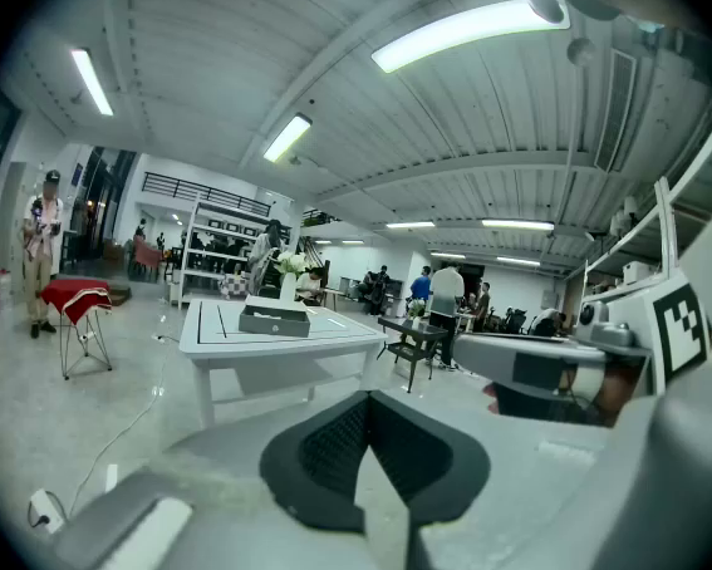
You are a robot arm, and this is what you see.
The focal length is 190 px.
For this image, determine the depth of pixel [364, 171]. ~2.91m
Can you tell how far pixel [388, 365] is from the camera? ~2.36m
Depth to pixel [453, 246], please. ~5.10m
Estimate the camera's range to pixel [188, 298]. ~2.61m
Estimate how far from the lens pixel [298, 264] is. ~0.91m
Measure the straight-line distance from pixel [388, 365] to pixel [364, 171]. ~3.05m
